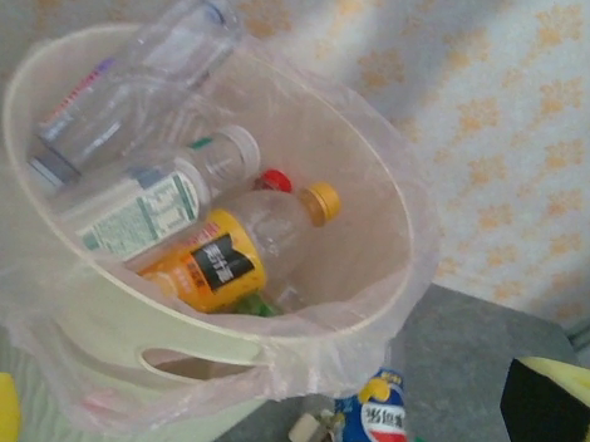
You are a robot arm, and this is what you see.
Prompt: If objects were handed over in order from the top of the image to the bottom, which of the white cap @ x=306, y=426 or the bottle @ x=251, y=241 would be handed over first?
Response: The bottle.

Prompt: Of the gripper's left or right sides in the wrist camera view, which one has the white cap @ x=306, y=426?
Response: Right.

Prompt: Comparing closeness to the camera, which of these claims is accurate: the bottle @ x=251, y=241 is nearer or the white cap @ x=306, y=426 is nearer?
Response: The bottle is nearer.

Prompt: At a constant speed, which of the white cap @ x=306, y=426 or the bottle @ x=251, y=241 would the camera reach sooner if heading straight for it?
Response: The bottle.

